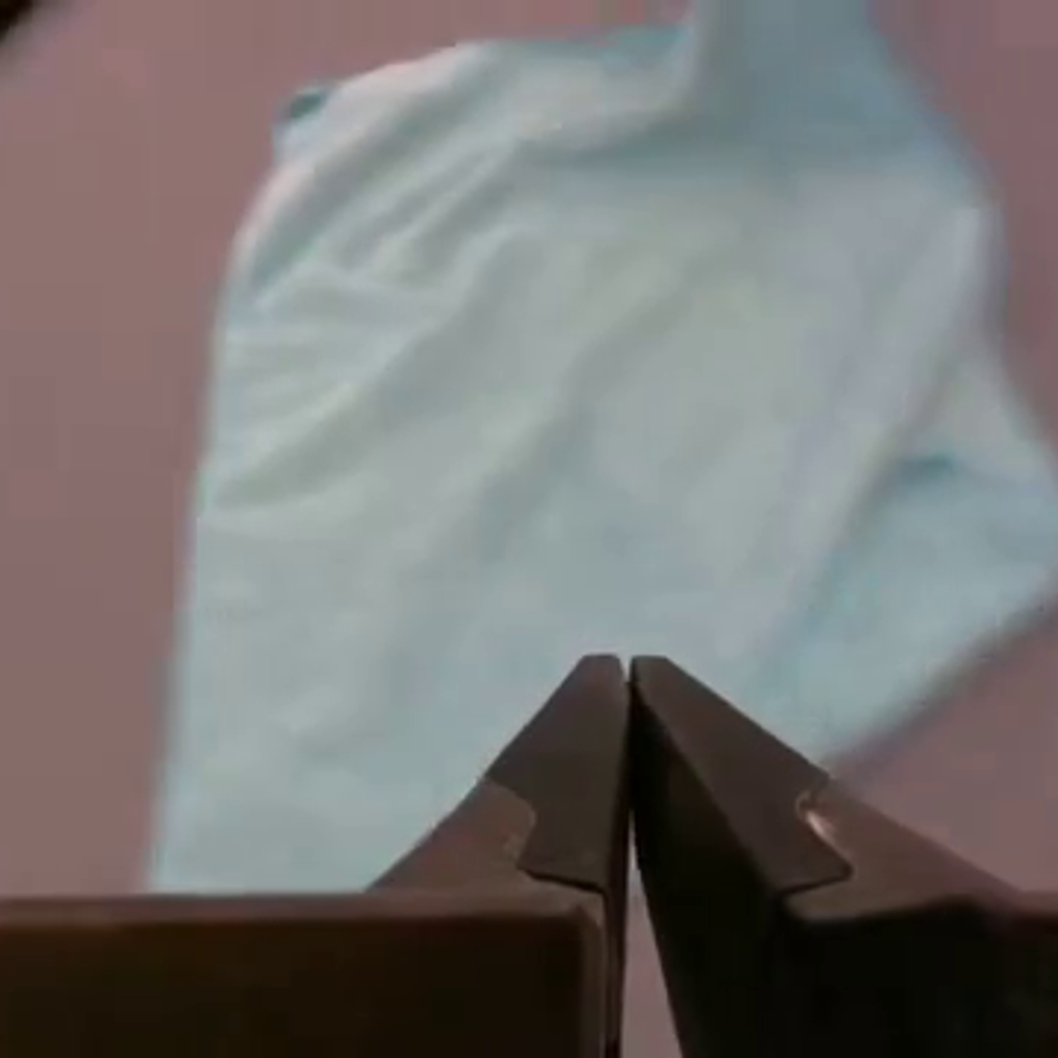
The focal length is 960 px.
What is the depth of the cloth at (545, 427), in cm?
33.0
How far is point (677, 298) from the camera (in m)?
0.343
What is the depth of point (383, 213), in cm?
39.0
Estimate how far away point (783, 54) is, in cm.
38.6
